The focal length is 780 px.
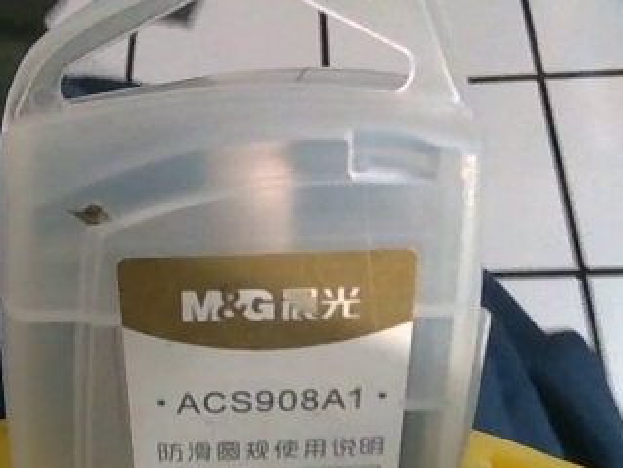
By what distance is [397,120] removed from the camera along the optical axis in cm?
6.8

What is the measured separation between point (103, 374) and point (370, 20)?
0.143ft

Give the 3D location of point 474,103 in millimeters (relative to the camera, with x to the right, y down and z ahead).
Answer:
(75, -62, 373)

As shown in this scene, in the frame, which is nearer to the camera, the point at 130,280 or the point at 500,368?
the point at 130,280

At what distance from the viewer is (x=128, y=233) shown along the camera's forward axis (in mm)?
67

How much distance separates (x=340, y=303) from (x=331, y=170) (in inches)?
0.47

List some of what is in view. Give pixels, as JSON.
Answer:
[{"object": "clear plastic case", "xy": [248, 286]}]

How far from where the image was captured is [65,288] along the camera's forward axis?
0.07 metres

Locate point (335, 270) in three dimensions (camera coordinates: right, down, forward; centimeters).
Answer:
(0.2, 0.3, 6.9)

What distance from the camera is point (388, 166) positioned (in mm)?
69

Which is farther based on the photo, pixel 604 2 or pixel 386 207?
pixel 604 2

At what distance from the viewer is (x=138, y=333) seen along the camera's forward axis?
6.9 centimetres

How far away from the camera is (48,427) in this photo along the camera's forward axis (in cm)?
7.2

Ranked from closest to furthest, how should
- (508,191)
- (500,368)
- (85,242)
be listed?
1. (85,242)
2. (500,368)
3. (508,191)

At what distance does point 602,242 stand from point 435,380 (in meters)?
0.29

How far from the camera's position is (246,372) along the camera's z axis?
71 millimetres

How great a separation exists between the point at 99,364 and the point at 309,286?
21 mm

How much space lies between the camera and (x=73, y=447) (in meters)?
0.07
